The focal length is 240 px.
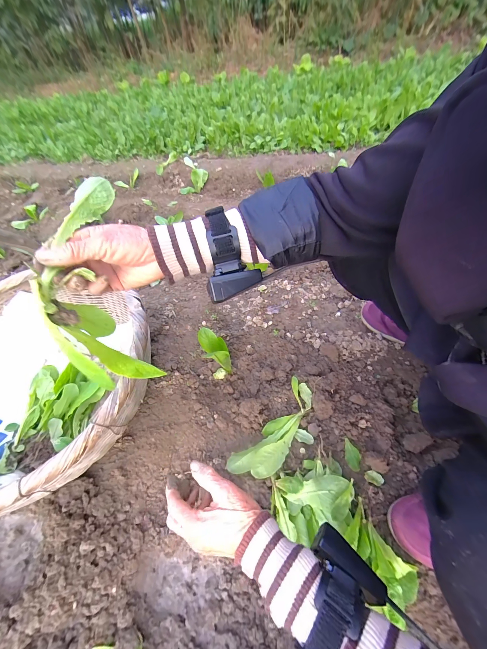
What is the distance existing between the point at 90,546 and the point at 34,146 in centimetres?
203.4

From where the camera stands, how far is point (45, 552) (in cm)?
38.9

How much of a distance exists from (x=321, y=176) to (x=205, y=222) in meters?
0.14

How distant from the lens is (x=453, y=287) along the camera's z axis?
0.514ft

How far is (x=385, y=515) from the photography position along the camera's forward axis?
15.12 inches

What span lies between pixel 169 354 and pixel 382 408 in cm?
49.7

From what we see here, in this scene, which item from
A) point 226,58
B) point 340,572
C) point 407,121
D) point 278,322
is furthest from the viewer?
point 226,58

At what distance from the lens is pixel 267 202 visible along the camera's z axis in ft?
0.89

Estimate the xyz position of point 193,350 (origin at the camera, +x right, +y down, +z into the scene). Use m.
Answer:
(-0.129, 0.067, 0.614)

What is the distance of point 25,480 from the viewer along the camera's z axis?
0.27 m

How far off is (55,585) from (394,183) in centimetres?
65.5

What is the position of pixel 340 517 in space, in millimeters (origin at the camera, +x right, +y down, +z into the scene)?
(146, 292, 363)

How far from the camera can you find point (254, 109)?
144.4 centimetres

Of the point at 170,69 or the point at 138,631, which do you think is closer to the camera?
the point at 138,631

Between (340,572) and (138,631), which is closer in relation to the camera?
(340,572)

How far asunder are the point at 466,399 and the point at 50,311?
1.142 feet

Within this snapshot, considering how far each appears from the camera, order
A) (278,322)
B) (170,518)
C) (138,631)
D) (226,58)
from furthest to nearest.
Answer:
(226,58)
(278,322)
(138,631)
(170,518)

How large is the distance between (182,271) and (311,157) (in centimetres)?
128.4

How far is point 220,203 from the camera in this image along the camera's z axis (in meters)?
1.09

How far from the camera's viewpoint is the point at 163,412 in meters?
0.53

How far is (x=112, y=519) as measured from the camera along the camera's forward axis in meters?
0.41

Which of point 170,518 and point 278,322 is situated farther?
point 278,322

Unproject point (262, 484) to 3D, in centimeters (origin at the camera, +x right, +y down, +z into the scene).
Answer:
(3.3, 28.4, 42.7)
